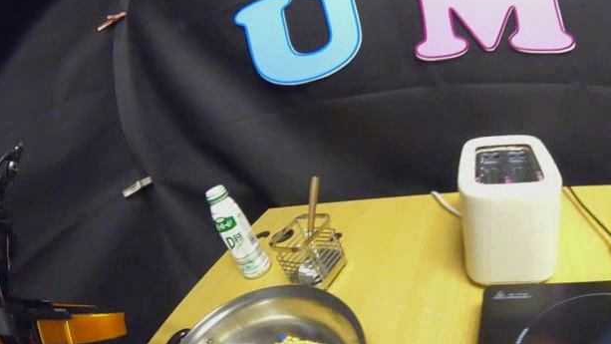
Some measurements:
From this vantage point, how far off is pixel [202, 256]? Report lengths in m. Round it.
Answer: About 1.01m.
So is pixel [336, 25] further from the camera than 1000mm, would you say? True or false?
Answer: False.
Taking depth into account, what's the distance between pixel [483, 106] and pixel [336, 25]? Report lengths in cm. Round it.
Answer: About 41cm.
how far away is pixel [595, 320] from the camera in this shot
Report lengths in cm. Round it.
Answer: About 18cm.
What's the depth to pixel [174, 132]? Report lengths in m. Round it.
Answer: About 0.87m.
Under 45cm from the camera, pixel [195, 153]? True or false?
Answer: False.
